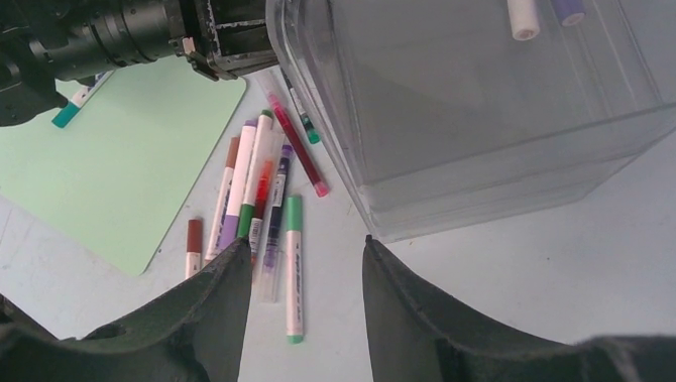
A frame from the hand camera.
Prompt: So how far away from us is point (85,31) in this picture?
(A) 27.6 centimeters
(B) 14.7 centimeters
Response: A

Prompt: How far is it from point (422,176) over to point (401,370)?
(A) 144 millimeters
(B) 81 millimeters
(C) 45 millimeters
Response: A

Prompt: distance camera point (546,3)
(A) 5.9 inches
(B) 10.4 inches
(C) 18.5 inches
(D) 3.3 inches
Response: B

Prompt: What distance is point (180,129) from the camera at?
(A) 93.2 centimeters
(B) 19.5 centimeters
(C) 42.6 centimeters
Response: C

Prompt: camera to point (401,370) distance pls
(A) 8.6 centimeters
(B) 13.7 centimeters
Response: A

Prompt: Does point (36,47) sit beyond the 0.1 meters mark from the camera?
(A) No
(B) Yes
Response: B

